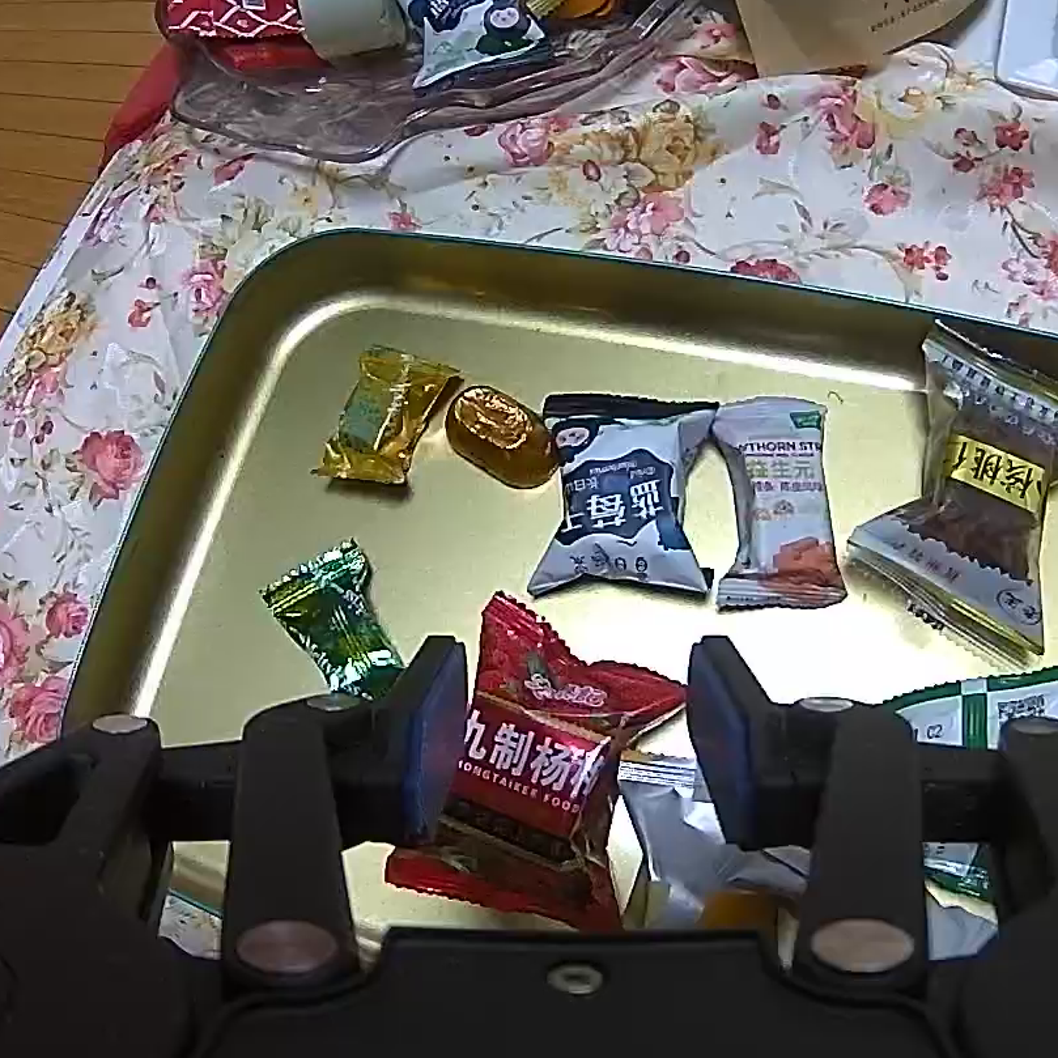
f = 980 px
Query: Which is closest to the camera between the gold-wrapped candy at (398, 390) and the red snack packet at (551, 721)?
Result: The red snack packet is nearer the lens.
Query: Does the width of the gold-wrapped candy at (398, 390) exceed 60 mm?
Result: No
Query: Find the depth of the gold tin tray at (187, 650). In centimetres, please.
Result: 28 cm from the camera.
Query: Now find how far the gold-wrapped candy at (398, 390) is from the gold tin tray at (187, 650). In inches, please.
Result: Roughly 4 in in a straight line.
